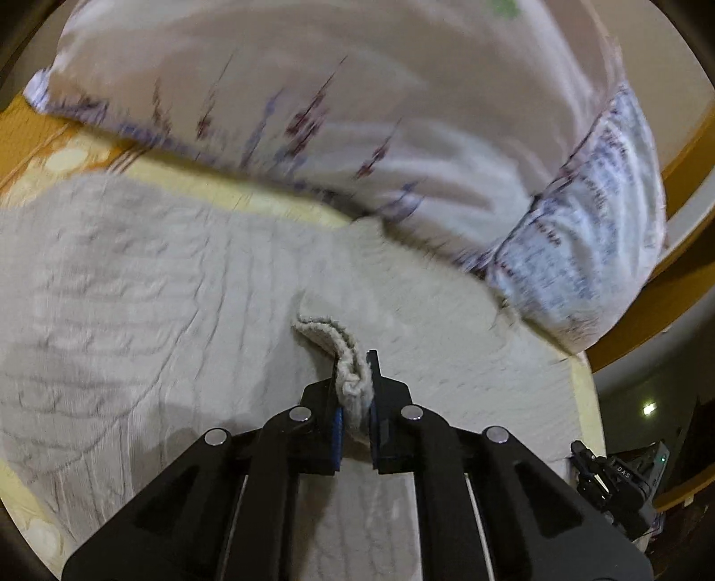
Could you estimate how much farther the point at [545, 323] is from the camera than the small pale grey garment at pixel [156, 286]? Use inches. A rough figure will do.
Something like 8 in.

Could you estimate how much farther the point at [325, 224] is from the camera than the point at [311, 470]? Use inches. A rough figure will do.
Something like 5 in.

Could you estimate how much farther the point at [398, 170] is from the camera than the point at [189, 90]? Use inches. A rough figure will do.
Something like 3 in.

